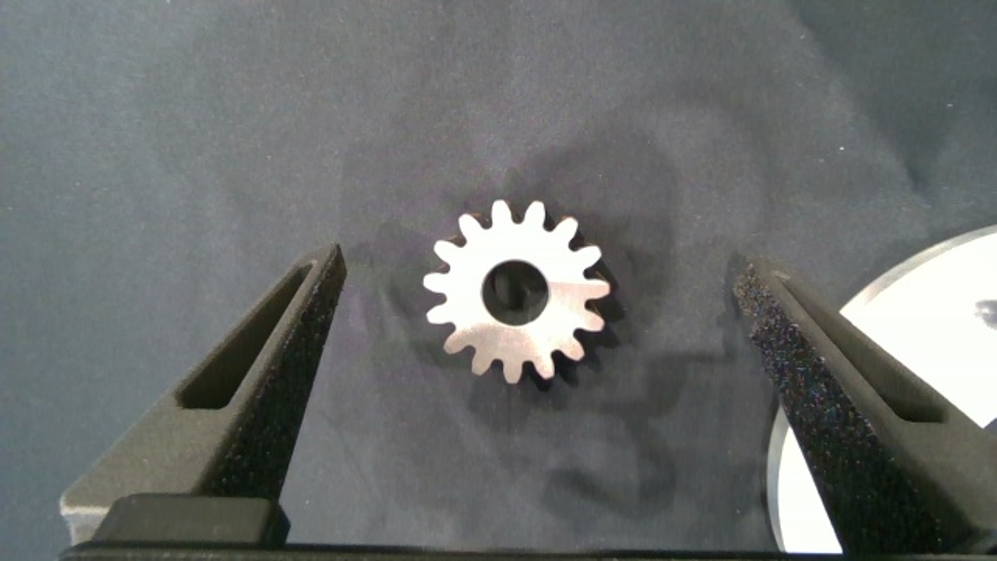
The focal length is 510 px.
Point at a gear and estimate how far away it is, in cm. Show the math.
Position in the image: (510, 242)
Edges: (435, 292), (608, 292)
Span in pixels = 608 - 435 = 173 px
Real span ≈ 3.9 cm
Depth = focal length * real span / span in pixels = 510 * 3.9 / 173 = 11.5 cm
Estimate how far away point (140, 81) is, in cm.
14.1
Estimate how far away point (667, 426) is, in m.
0.143
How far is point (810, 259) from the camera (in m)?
0.135
